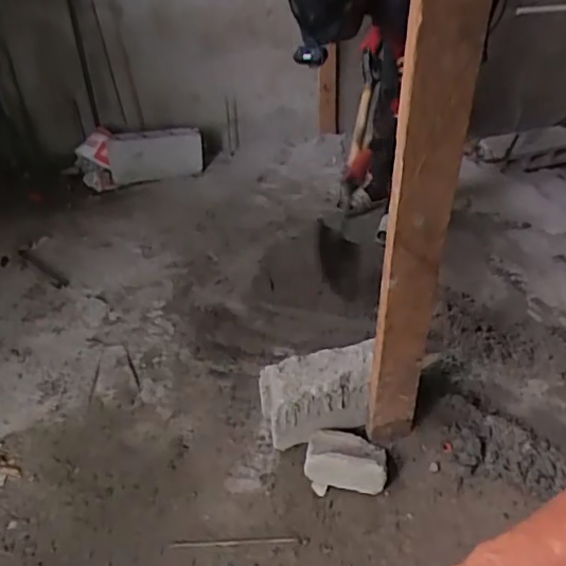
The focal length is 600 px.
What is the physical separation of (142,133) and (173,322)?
111.5 cm

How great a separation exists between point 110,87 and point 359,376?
1803 millimetres

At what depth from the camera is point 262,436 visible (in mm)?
1574

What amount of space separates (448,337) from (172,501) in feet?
3.064

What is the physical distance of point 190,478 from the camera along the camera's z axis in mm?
1478

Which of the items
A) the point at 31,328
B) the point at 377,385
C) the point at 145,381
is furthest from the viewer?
the point at 31,328

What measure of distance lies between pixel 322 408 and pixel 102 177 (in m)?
1.677

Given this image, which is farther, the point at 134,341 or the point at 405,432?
the point at 134,341

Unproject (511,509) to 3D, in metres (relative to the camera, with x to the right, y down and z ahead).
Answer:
(0.540, 0.535, 1.411)

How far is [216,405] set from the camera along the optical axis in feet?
5.349

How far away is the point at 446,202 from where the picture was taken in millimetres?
1120

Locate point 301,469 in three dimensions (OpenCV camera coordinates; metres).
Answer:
(0.047, 0.470, 1.510)

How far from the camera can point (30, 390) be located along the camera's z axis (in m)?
1.700

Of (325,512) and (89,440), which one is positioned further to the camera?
(89,440)

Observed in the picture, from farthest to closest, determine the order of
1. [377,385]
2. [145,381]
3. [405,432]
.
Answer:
1. [145,381]
2. [405,432]
3. [377,385]

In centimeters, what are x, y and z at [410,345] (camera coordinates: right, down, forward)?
(28.9, 14.0, 135.3)

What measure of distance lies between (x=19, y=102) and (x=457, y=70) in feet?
6.940

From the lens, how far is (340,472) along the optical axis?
1.429 metres

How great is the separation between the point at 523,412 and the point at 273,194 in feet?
4.600

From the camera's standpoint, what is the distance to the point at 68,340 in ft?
6.112

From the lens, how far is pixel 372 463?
1.427 metres

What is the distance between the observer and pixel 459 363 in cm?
174.5

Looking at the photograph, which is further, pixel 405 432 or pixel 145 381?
pixel 145 381
